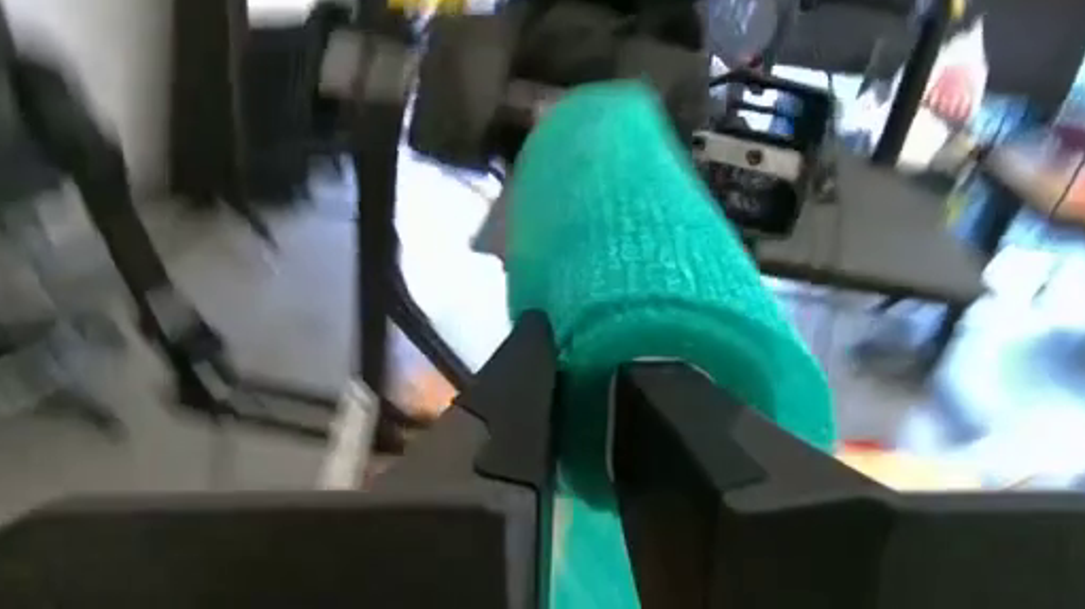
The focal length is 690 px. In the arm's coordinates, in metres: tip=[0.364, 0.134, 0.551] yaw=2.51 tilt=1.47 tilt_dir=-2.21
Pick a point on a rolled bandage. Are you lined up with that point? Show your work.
Rolled bandage: at (574, 340)
Going straight down, the gripper lands at: (584, 344)
Error right in the image ≈ -0.004 m
Error up in the image ≈ -0.014 m
Image right, in the arm's axes = (cos(yaw), sin(yaw)) = (cos(2.51), sin(2.51)) = (-0.807, 0.590)
Image up, in the arm's axes = (-sin(yaw), cos(yaw)) = (-0.590, -0.807)
Move = error right × image right + error up × image up = -0.004 × (-0.807, 0.590) + (-0.014) × (-0.590, -0.807) = (0.011, 0.009) m
Goal = tip + move = (0.364, 0.134) + (0.011, 0.009) = (0.375, 0.143) m
Distance to move = √(0.011² + 0.009²) = 0.014 m
Lined up (within 0.02 m)? 0.014 < 0.02, so yes
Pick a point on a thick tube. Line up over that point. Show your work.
Thick tube: at (644, 238)
Going straight down, the gripper lands at: (584, 344)
Error right in the image ≈ 0.007 m
Error up in the image ≈ 0.001 m
Image right, in the arm's axes = (cos(yaw), sin(yaw)) = (cos(2.51), sin(2.51)) = (-0.807, 0.590)
Image up, in the arm's axes = (-sin(yaw), cos(yaw)) = (-0.590, -0.807)
Move = error right × image right + error up × image up = 0.007 × (-0.807, 0.590) + 0.001 × (-0.590, -0.807) = (-0.006, 0.003) m
Goal = tip + move = (0.364, 0.134) + (-0.006, 0.003) = (0.358, 0.137) m
Distance to move = √((-0.006)² + 0.003²) = 0.007 m
Already lined up (within 0.02 m)? 0.007 < 0.02, so yes
